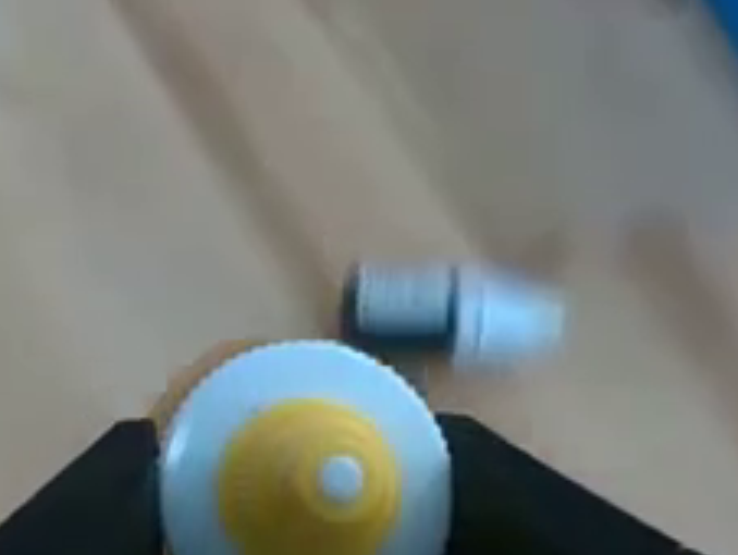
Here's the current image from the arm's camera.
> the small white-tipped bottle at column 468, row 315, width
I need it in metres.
0.024 metres
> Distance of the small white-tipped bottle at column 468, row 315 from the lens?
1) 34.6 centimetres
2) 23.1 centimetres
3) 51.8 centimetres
2) 23.1 centimetres
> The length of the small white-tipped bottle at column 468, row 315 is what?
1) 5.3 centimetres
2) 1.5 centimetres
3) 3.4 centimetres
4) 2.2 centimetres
1) 5.3 centimetres
